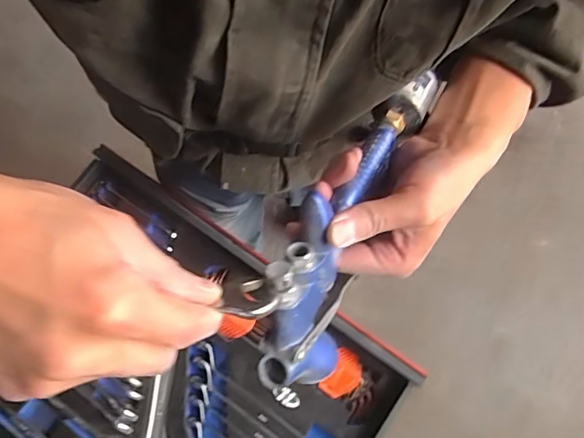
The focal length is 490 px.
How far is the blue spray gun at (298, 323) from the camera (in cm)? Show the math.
Edges: (388, 99), (276, 390)
True size: about 19.7 cm
Apparent size = sqrt((388 - 276)^2 + (390 - 99)^2) = 312 px
Depth = focal length * true size / apparent size = 490 * 19.7 / 312 = 30.9 cm
